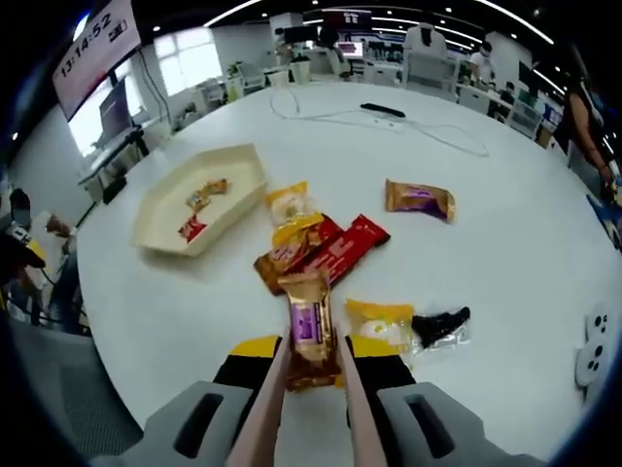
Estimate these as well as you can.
What distance separates pixel (252, 215) from the camera, in m? Round it.
0.22 m.
What distance separates pixel (312, 324) from the camera, in m? Round it.
0.12 m.
What distance separates pixel (152, 251) from the camera, in m? Round it.
0.20 m.
